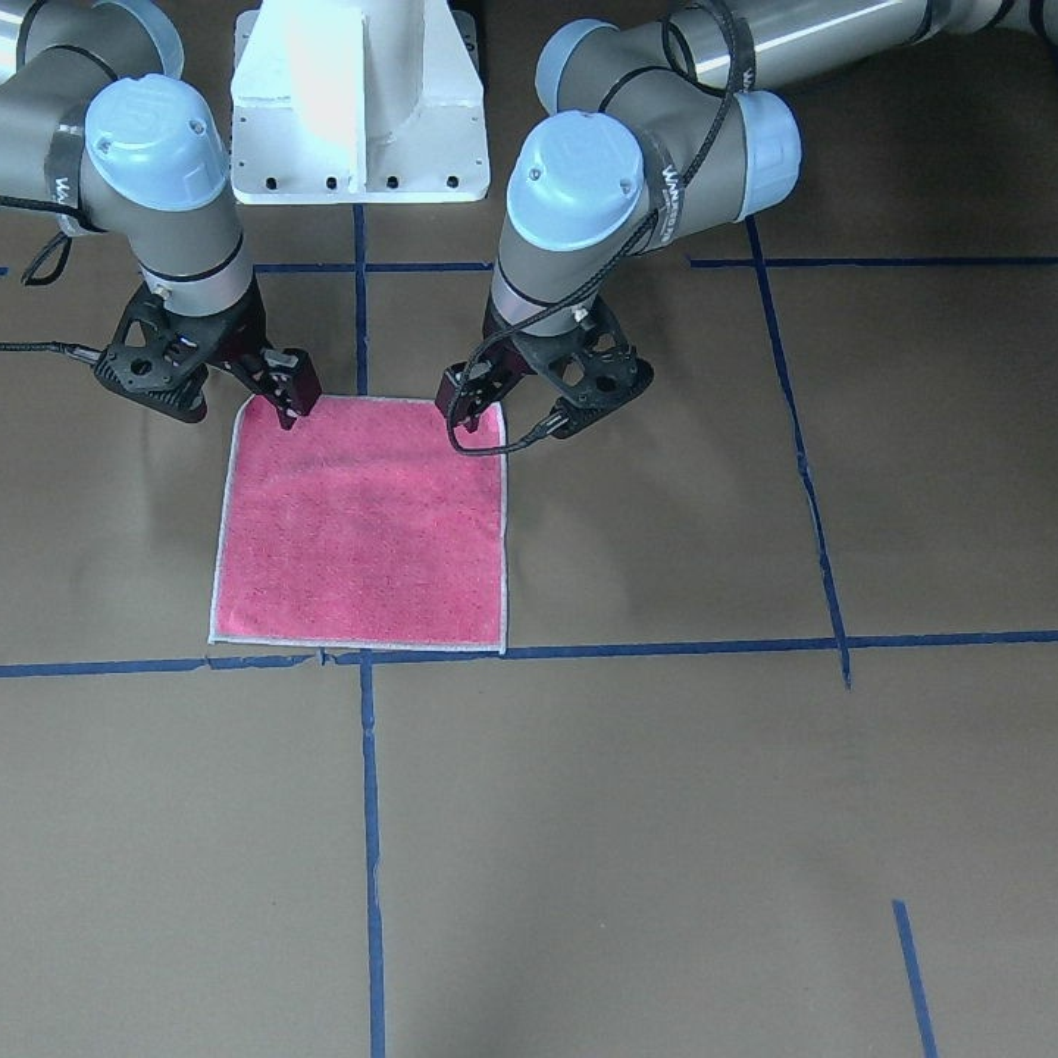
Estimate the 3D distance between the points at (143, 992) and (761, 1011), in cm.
44.4
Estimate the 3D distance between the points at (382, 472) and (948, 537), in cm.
50.4
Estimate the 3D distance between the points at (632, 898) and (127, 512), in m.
0.520
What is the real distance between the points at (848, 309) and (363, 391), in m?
0.488
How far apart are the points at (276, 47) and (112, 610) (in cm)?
57.5
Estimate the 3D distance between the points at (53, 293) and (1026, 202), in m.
0.992
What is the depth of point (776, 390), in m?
0.961
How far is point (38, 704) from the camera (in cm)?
80.9
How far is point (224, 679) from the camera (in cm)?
81.9
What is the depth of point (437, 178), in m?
1.026
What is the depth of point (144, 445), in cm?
90.5
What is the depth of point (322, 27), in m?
0.934
